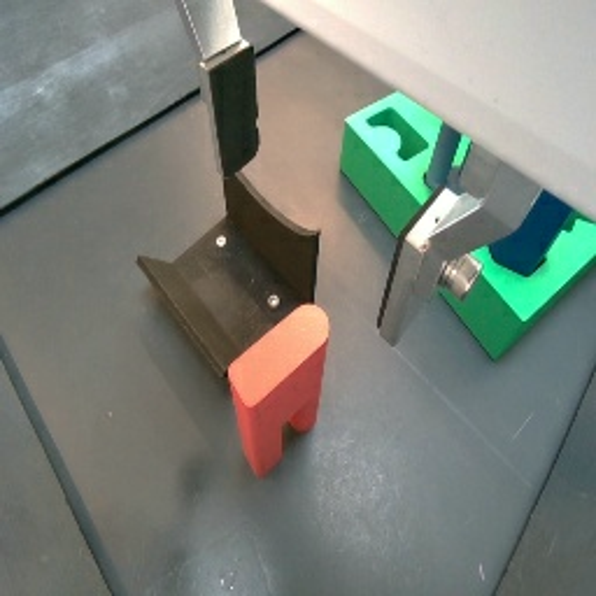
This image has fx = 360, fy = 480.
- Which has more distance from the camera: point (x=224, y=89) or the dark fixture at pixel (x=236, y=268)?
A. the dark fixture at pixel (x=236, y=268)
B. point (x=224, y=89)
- A
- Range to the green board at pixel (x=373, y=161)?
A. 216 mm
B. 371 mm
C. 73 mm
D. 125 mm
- B
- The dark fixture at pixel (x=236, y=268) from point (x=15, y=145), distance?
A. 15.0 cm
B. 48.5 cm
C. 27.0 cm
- C
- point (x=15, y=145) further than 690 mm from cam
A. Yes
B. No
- B
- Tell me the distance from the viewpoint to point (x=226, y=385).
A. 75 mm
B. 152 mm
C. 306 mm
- C
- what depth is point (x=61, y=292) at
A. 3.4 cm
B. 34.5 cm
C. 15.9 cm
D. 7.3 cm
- B
